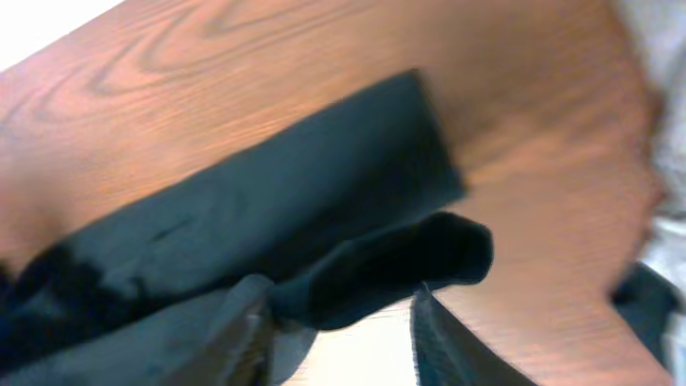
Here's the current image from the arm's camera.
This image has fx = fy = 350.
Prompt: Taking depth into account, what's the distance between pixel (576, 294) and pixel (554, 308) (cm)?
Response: 1.8 centimetres

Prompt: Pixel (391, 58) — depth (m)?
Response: 0.319 metres

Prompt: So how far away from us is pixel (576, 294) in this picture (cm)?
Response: 25.0 centimetres

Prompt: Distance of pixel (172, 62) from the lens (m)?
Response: 0.414 metres

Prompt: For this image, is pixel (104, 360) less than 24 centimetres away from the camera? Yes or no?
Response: no

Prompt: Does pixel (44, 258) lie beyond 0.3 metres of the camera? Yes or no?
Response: yes

